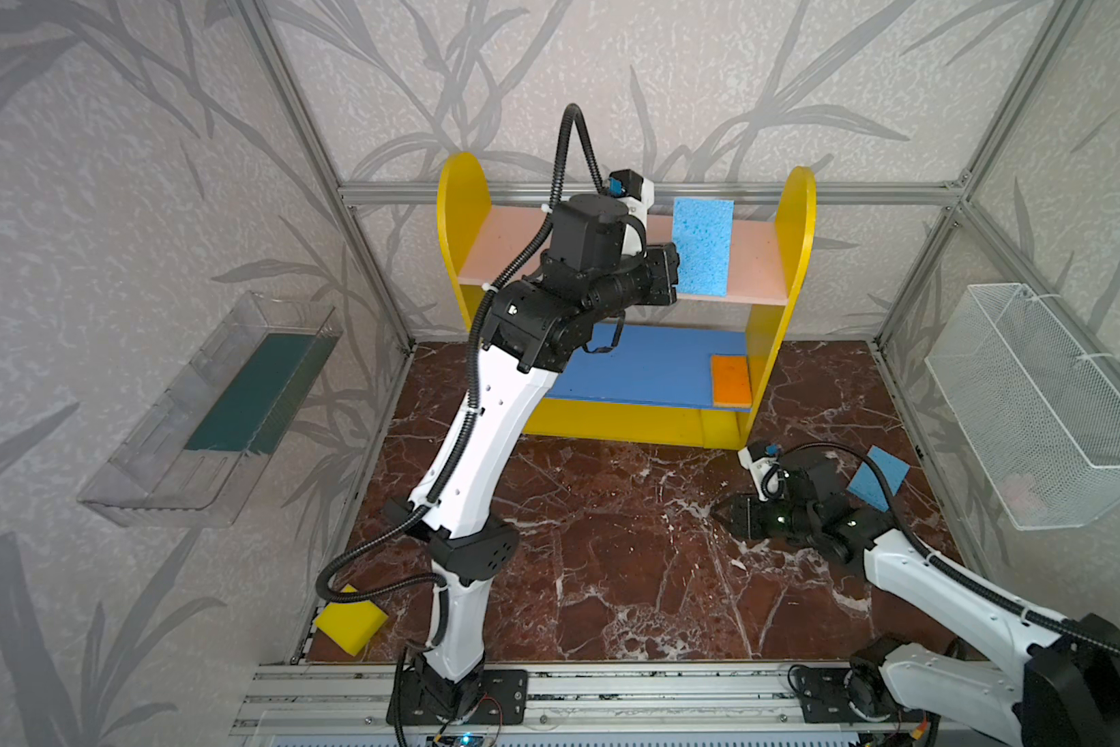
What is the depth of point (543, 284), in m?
0.49
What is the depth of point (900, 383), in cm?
121.1
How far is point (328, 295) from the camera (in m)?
0.97
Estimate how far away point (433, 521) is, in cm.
46.5
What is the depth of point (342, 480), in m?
1.02
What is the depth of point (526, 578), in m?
0.87
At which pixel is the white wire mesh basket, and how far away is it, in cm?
(1066, 446), 62.6 cm
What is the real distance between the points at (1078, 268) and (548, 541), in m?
0.95
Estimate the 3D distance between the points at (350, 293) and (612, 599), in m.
0.81
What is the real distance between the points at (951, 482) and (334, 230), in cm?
134.9
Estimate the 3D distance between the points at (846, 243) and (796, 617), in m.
0.76
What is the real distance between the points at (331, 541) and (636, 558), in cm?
58.5
